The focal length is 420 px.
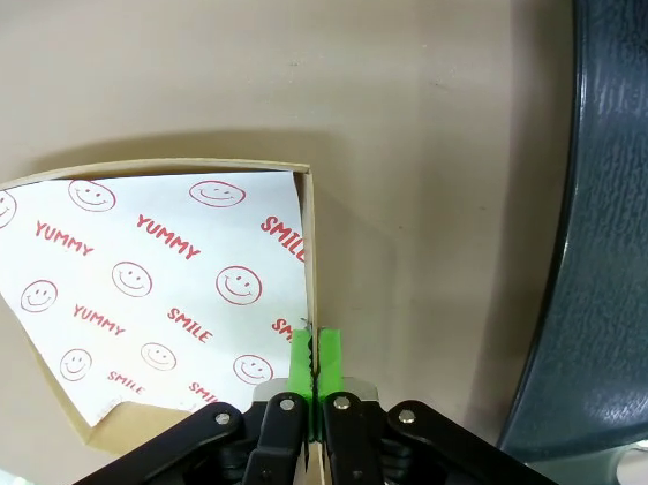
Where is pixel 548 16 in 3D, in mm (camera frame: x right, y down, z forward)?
(71, -70, 104)

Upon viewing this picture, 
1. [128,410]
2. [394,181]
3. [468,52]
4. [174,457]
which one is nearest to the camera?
[174,457]

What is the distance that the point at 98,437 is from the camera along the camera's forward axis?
186mm

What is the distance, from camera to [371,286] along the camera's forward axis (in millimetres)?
151

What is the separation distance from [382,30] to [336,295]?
9.3 cm

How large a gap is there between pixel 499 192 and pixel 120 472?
0.14 meters

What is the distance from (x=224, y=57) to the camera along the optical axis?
0.12m

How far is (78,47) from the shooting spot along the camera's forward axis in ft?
0.39

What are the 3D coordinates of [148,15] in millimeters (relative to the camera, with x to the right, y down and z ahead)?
(-56, -74, 113)

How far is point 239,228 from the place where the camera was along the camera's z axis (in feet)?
0.45

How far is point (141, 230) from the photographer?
0.14m

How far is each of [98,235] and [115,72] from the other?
0.06m

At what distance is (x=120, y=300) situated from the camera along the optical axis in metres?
0.15

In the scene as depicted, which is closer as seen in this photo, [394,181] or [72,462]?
[394,181]

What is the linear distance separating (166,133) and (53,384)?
0.14m

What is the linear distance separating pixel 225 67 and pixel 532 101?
0.320ft

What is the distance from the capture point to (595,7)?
9.7 centimetres

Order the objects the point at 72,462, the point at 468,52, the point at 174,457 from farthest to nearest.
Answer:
the point at 72,462 > the point at 468,52 > the point at 174,457

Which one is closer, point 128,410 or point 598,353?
point 598,353

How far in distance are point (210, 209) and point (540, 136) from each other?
11.1 centimetres

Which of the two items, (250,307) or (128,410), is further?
(128,410)

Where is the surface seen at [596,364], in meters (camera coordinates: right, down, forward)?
(0.122, 0.054, 0.153)

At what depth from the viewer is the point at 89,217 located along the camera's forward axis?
13.5 centimetres
